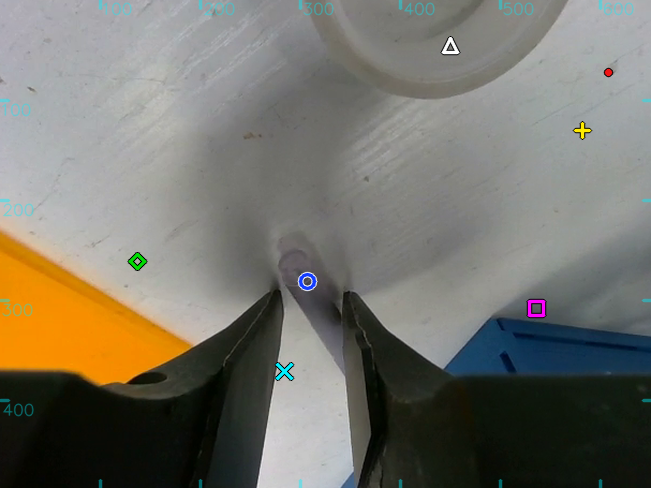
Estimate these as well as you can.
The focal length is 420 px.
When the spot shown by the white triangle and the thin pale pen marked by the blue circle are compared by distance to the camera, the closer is the spot shown by the white triangle.
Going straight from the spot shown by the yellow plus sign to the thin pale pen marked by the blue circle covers 95 millimeters.
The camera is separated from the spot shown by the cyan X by 181 millimeters.
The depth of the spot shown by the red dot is 107 millimeters.
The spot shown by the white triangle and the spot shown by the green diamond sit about 106 millimeters from each other.
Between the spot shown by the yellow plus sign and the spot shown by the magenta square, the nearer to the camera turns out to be the spot shown by the yellow plus sign.
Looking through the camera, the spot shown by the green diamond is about 130 millimeters away.
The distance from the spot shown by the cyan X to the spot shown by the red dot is 153 millimeters.
